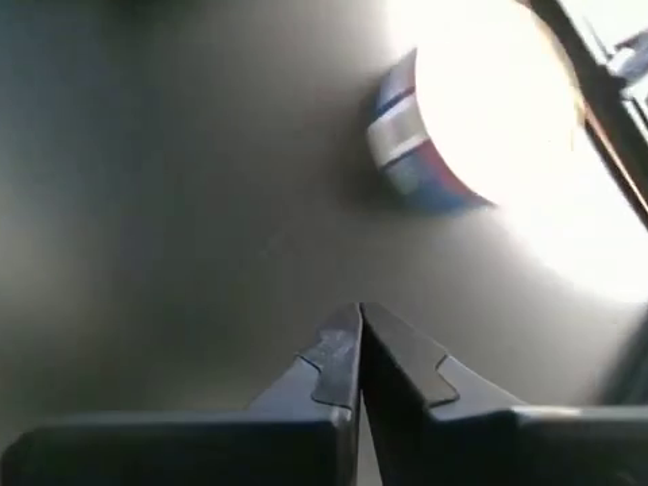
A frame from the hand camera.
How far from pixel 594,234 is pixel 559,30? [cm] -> Around 12.8 cm
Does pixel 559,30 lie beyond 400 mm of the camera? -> No
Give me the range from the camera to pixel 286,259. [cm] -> Around 18.0 cm
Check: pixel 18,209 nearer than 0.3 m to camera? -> Yes
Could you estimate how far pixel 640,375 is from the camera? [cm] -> Around 27.2 cm
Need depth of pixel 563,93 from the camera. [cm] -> Around 20.4 cm
